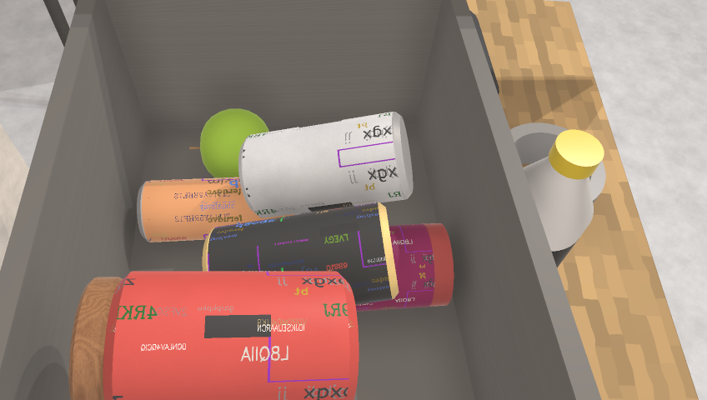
In this picture, how far from the camera is the spot at (378, 308)? Use metres. Digits only.
=> 0.450
Which is nearer to the camera, would you say: the can at (327, 166) or the jar at (215, 337)?
=> jar
Which one's further back, the spot at (99, 132) or the spot at (233, 63)?
=> spot at (233, 63)
Estimate the distance that separates the spot at (99, 132) and the jar at (215, 337). Use metres. Digits only.
=> 0.228
The spot at (378, 308) to the can at (327, 166), how far? Use metres. Digits only.
=> 0.125
Is the spot at (413, 216) less than 1.1 m from the camera? Answer yes or no.
=> Yes.
